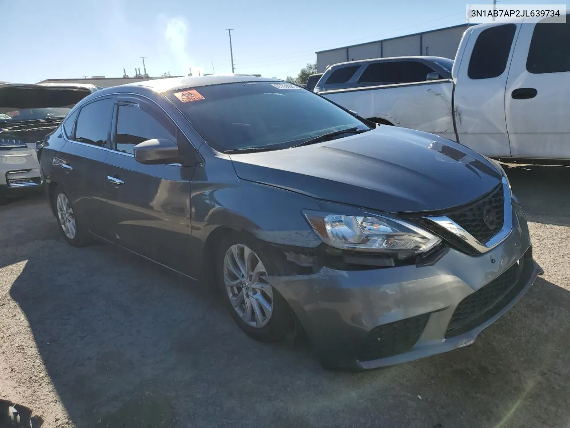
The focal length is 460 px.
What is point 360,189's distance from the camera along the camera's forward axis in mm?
2342

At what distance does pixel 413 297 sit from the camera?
2.14 meters

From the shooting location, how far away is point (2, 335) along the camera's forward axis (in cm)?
330

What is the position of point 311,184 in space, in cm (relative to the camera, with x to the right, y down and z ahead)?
(14, -16, 243)

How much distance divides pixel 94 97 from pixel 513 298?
4005mm

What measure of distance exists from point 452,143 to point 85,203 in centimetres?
333

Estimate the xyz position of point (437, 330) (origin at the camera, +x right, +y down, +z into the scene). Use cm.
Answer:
(74, 57, 223)

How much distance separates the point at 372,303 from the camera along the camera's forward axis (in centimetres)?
214

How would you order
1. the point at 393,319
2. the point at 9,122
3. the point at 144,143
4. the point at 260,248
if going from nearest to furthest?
the point at 393,319
the point at 260,248
the point at 144,143
the point at 9,122

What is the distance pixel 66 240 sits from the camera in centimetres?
520

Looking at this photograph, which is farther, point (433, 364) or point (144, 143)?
point (144, 143)

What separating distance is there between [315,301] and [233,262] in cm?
81

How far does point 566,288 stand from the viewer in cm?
322

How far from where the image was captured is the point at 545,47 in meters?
5.14

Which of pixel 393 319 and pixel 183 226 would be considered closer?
pixel 393 319

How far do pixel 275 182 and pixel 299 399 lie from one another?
1.16 meters

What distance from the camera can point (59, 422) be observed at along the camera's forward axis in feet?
7.79

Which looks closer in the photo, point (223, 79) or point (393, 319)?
point (393, 319)

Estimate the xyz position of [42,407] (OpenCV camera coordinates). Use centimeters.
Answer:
(-133, 106, 250)

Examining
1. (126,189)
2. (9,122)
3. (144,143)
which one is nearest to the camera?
(144,143)

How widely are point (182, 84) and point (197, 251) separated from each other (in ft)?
4.66

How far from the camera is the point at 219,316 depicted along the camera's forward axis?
3.30m

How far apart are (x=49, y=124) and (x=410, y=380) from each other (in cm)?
764
